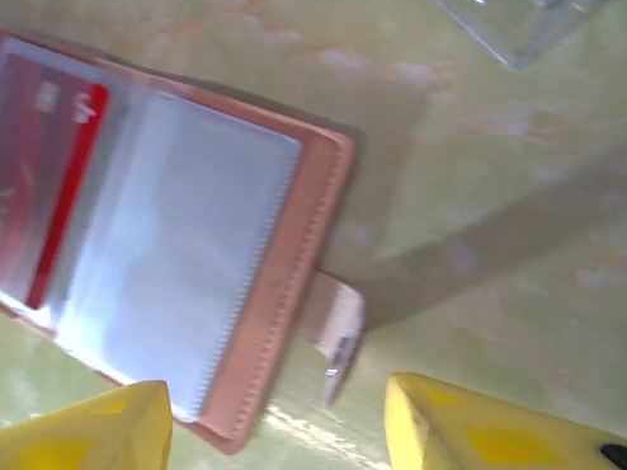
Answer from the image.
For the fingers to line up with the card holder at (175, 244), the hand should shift 1.3 inches left.
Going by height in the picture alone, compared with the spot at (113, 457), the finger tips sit higher.
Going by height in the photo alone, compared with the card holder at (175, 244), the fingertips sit lower.
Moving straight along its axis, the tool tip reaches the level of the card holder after 2.9 inches.
